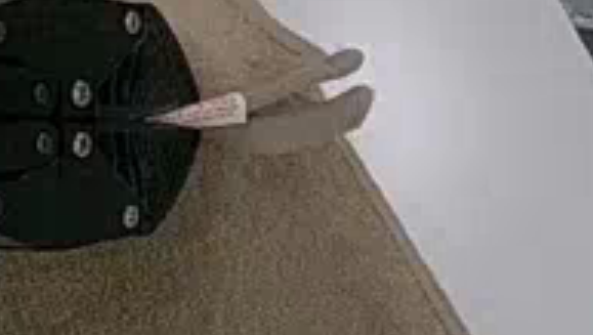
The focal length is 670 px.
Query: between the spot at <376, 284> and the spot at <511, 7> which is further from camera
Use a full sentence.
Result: Seen from the camera, of the spot at <376, 284> and the spot at <511, 7> the further one is the spot at <511, 7>.
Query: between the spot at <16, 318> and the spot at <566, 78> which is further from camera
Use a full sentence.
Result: Seen from the camera, of the spot at <16, 318> and the spot at <566, 78> the further one is the spot at <566, 78>.
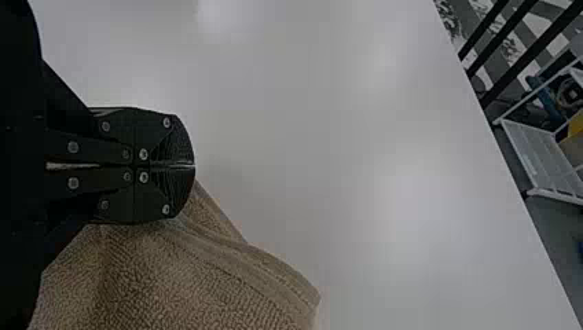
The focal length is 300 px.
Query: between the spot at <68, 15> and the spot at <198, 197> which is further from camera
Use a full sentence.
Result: Seen from the camera, of the spot at <68, 15> and the spot at <198, 197> the further one is the spot at <68, 15>.
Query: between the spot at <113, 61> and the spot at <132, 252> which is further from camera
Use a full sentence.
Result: Seen from the camera, of the spot at <113, 61> and the spot at <132, 252> the further one is the spot at <113, 61>.
